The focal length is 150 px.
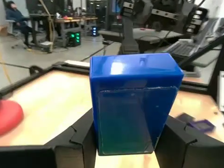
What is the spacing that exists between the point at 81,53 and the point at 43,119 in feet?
13.122

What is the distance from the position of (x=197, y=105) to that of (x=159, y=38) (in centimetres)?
58.8

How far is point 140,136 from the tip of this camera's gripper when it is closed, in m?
0.031

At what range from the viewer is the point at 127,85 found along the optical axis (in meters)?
0.060

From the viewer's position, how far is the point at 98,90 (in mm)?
60

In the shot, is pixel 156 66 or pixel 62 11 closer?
pixel 156 66

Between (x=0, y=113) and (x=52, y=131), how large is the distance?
0.150m

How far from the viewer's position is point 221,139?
15.25 inches

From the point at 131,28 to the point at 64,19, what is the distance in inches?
181.56

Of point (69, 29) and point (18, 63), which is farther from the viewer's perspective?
point (69, 29)

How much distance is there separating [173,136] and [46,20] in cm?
506.7

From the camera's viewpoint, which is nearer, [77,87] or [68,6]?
[77,87]

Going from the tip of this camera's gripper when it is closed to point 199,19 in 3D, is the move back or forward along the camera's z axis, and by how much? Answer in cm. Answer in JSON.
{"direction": "forward", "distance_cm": 21.5}

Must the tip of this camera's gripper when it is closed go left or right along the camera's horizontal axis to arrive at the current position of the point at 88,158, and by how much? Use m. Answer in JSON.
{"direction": "left", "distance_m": 0.018}

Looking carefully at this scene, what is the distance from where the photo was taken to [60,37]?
4.852 metres

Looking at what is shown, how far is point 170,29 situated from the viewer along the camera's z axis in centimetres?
34.0

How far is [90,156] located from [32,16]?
491.3 centimetres

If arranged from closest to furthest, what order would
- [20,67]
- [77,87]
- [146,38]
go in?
1. [77,87]
2. [146,38]
3. [20,67]

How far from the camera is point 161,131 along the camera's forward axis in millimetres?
78

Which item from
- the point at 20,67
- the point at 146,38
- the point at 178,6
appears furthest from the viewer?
the point at 20,67

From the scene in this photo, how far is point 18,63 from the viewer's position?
3260mm

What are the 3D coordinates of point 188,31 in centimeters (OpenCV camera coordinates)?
(16.7, -11.5, 33.3)

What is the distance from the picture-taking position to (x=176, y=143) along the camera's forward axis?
0.216 feet

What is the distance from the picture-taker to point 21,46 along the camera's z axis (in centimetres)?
456.8

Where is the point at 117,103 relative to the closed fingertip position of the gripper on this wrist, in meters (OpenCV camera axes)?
(-0.005, -0.012, -0.045)

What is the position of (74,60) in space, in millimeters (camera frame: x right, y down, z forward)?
(-945, -595, 3729)

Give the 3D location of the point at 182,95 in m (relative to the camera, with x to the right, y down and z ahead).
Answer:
(0.276, 0.043, 0.598)
